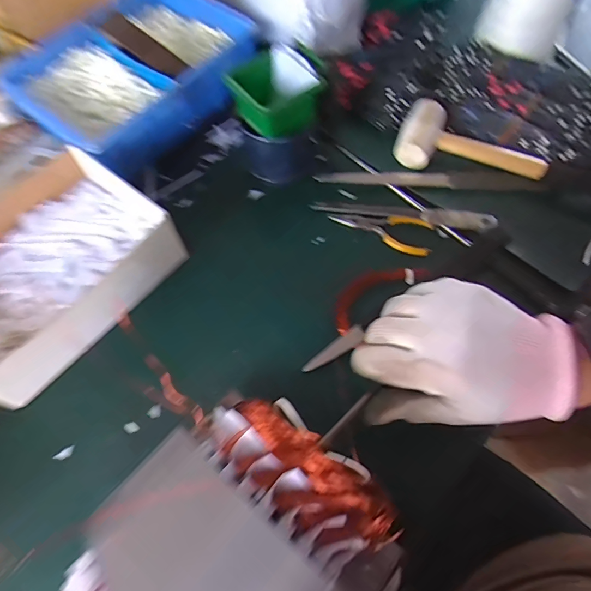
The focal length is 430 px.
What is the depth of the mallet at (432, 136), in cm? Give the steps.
Edges: (411, 106), (543, 177)
True span parallel to the image plane ~ 18.3 cm
Span in pixels = sqrt((543 - 411)**2 + (177 - 106)**2) = 150 px
Depth = focal length * true span / span in pixels = 430 * 18.3 / 150 = 52.5 cm
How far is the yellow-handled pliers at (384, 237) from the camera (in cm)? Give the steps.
Edges: (328, 215), (430, 252)
True span parallel to the image plane ~ 13.0 cm
Span in pixels = sqrt((430 - 328)**2 + (252 - 215)**2) = 109 px
Depth = focal length * true span / span in pixels = 430 * 13.0 / 109 = 51.3 cm
